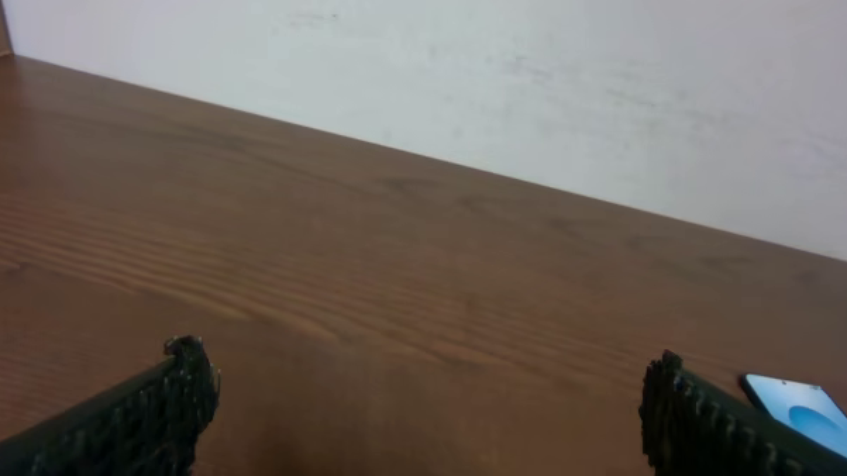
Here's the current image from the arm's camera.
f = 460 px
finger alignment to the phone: right by 11.5 inches and down by 8.4 inches
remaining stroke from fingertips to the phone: 7.5 inches
